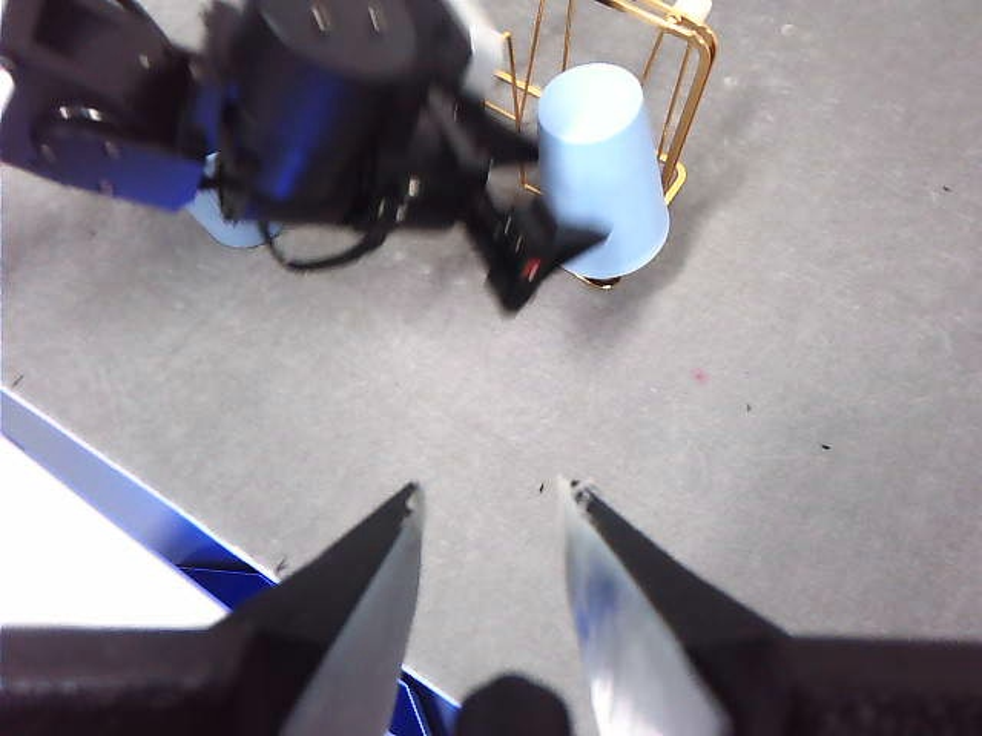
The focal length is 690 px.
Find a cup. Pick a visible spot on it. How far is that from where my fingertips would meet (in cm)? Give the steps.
Where the fingertips would meet: at (508, 531), depth ≈ 12.3 cm
Cup: at (606, 161), depth ≈ 36.6 cm
Ahead = object depth - fingertip depth = 36.6 - 12.3 = 24.3 cm
Right of the fingertips ≈ 5.4 cm
Down from the fingertips ≈ -13.8 cm
Total distance = √(ahead² + right² + down²) = √(24.3² + 5.4² + (-13.8)²) = 28.5 cm
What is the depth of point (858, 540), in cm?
42.5
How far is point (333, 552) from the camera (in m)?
0.098
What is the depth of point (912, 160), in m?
0.538
